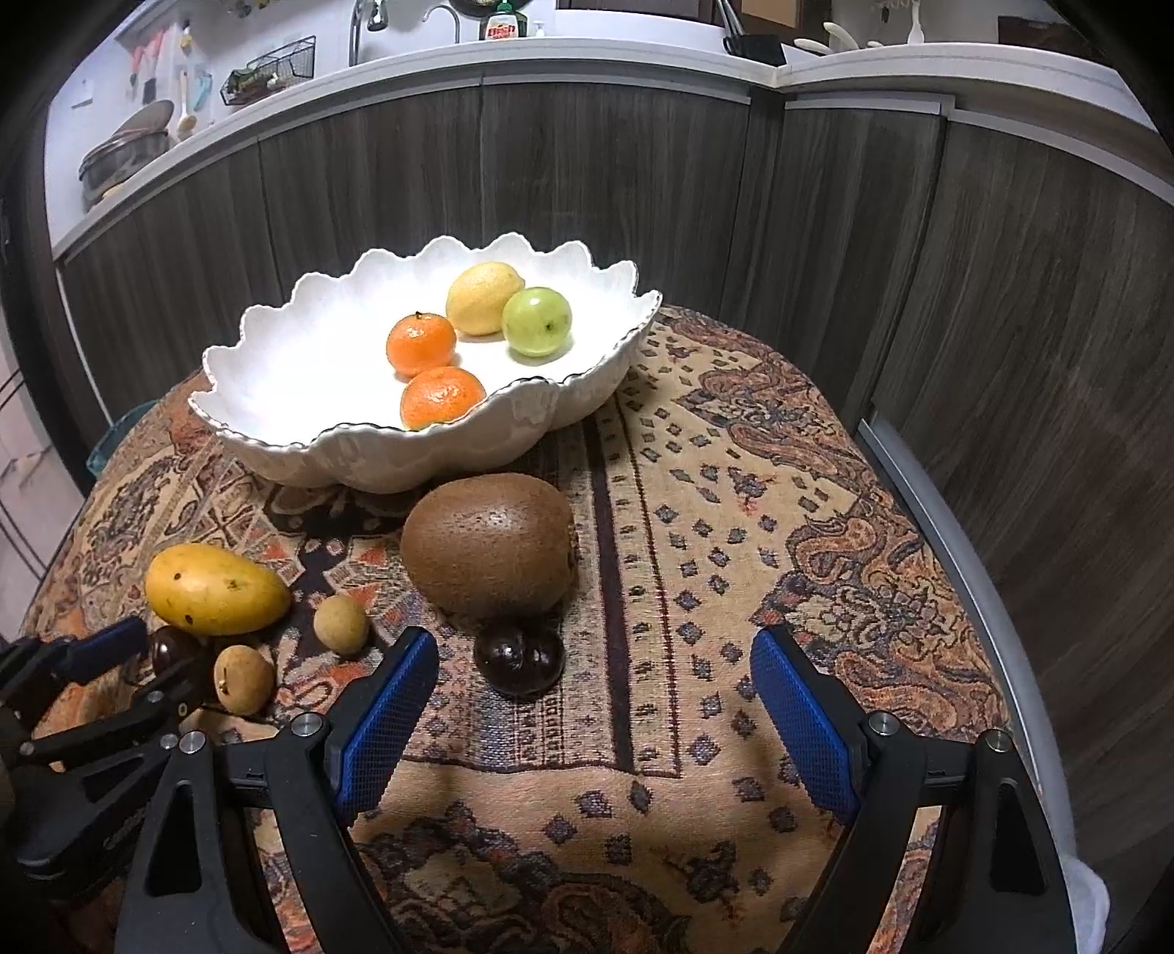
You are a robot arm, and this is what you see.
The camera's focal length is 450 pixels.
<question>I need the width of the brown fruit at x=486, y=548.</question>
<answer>6.0 centimetres</answer>
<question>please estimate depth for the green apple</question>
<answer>26.9 centimetres</answer>
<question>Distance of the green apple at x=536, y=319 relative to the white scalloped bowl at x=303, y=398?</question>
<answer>16.4 centimetres</answer>
